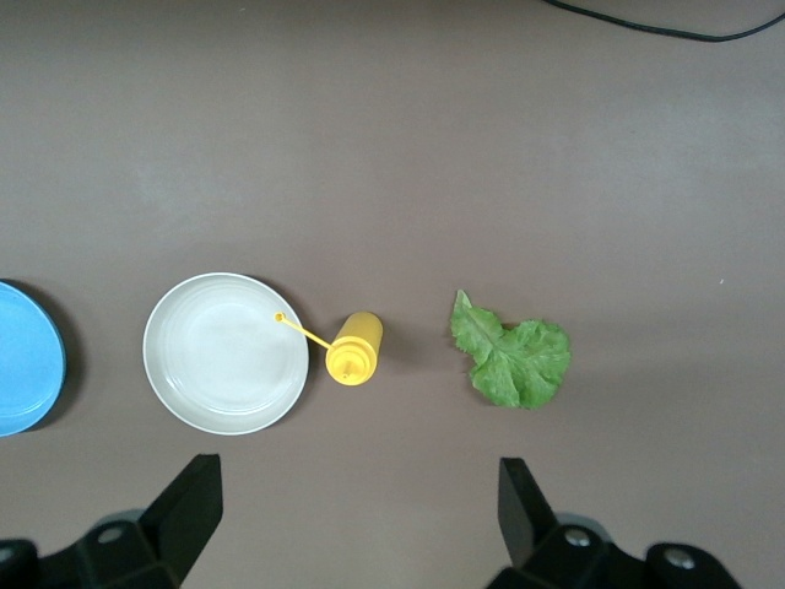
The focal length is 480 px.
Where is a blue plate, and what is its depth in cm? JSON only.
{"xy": [31, 344], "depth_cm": 57.3}
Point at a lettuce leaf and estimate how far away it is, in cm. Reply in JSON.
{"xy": [521, 362], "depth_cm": 56.7}
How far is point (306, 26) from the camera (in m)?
0.532
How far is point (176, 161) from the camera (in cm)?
55.5
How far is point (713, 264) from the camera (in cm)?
56.1
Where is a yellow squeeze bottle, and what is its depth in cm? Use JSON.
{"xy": [352, 355], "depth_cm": 43.0}
